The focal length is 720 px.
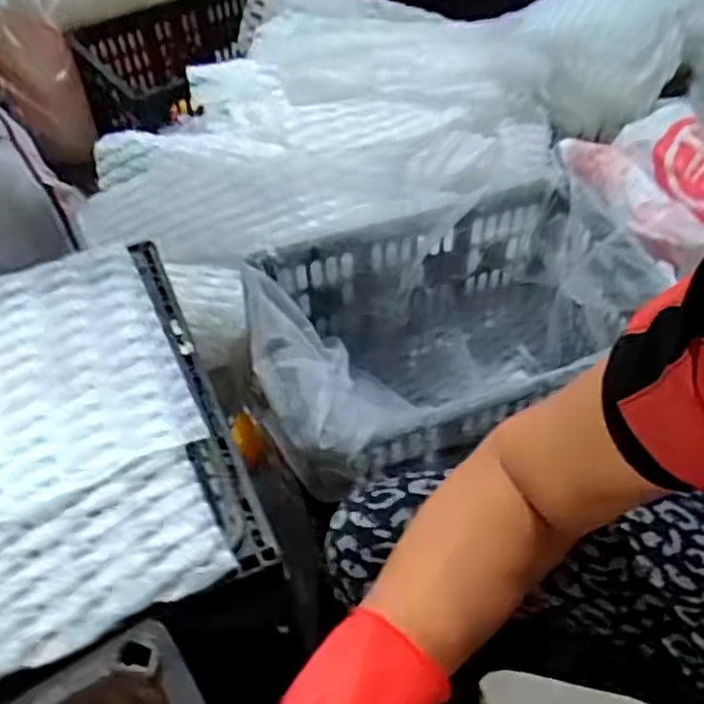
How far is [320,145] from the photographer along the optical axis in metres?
1.134

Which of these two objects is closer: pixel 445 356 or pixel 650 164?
pixel 445 356

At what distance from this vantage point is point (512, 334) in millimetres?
1156

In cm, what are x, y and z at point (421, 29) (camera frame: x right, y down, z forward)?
(12.3, -57.5, 127.9)

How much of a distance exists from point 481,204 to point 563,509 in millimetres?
687

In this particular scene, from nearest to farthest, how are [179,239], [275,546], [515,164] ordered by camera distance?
[275,546], [179,239], [515,164]

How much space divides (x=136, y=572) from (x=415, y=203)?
0.673 metres

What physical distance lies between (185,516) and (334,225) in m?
0.599

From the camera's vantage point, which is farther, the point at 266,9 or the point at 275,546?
the point at 266,9

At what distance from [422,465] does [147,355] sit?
0.372 metres

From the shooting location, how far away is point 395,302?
1092 millimetres

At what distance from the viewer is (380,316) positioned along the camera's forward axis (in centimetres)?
109.8

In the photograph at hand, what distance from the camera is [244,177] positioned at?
1.134 m

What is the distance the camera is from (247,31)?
1.284 meters

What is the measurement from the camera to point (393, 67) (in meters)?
1.222

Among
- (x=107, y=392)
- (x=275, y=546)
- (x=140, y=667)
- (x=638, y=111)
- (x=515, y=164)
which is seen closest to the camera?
(x=140, y=667)

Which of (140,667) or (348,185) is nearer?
(140,667)

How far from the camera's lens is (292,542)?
1.003 m

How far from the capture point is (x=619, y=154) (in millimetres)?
1358

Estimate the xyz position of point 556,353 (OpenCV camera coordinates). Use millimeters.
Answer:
(321, 2, 1127)

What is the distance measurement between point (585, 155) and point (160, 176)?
778 mm

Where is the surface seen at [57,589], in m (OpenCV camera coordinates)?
(-0.202, 0.162, 0.492)

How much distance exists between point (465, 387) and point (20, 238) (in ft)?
2.218
